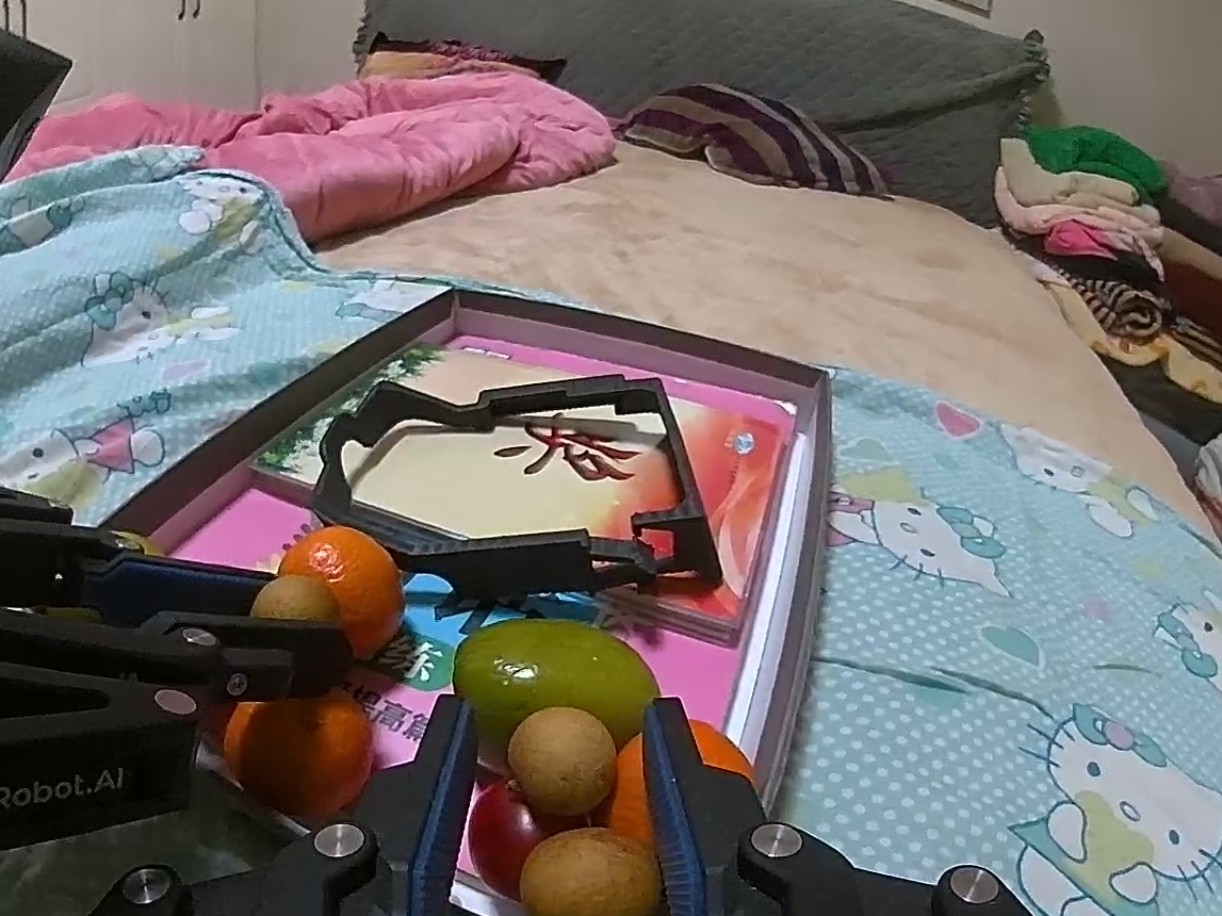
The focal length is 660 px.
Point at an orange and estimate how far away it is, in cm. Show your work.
Pixel: (349, 559)
Opposite edges: (306, 535), (397, 632)
Apparent size = √((397 - 306)² + (632 - 535)²) = 133 px
Physical size ≈ 3.9 cm
Depth = focal length × physical size / apparent size = 660 × 3.9 / 133 = 19.4 cm
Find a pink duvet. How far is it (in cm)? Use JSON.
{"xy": [355, 156], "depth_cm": 56.9}
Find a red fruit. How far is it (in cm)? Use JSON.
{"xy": [503, 833], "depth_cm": 13.2}
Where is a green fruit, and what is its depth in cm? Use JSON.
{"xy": [515, 670], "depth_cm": 15.3}
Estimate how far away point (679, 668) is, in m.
0.200
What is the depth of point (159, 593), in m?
0.134
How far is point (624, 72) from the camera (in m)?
1.544
